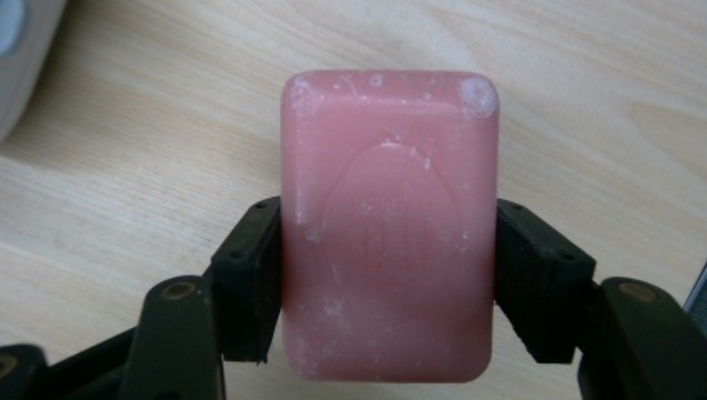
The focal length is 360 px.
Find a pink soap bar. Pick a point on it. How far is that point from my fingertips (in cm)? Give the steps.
Where the fingertips would meet: pixel (381, 220), depth ≈ 11.2 cm
Pink soap bar: pixel (391, 130), depth ≈ 7.9 cm
Forward = object depth - fingertip depth = 7.9 - 11.2 = -3.3 cm
Right of the fingertips ≈ -0.1 cm
Down from the fingertips ≈ -2.2 cm
Distance = √(forward² + right² + down²) = √((-3.3)² + (-0.1)² + (-2.2)²) = 4.0 cm
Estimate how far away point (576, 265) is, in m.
0.07
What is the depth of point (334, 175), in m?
0.08
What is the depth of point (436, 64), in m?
0.14
